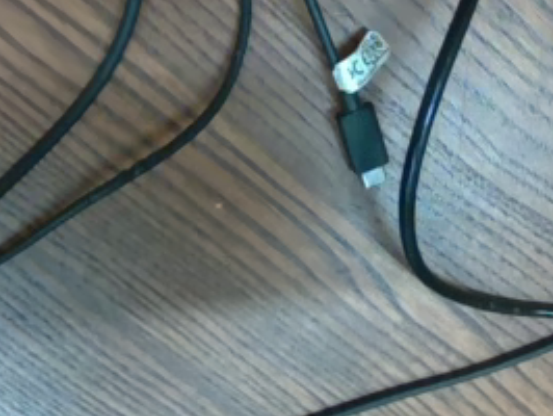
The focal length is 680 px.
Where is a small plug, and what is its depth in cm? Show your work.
Position in the image: (356, 121)
Opposite edges: (353, 108), (376, 186)
Apparent size = sqrt((376 - 353)^2 + (186 - 108)^2) = 81 px
True size ≈ 2.7 cm
Depth = focal length * true size / apparent size = 680 * 2.7 / 81 = 22.7 cm
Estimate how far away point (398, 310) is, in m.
0.238
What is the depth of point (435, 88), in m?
0.193
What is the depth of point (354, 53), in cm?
20.3
